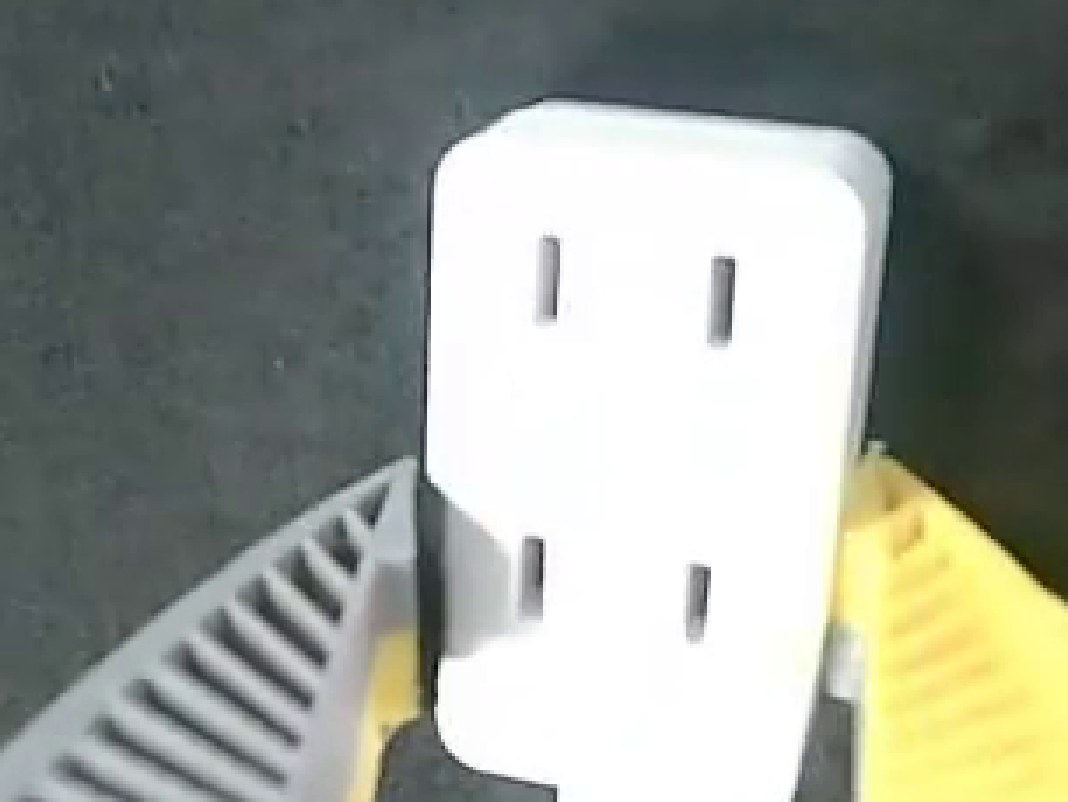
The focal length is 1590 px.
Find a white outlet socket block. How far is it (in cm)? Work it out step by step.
Pixel: (656, 278)
Endpoints: (428, 458), (842, 500)
Apparent size = sqrt((842 - 428)**2 + (500 - 458)**2) = 416 px
Actual size ~ 3.2 cm
Distance = focal length * actual size / apparent size = 1590 * 3.2 / 416 = 12.2 cm
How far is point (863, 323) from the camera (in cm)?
12.1
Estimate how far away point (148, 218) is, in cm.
15.8
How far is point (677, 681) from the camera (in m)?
0.12
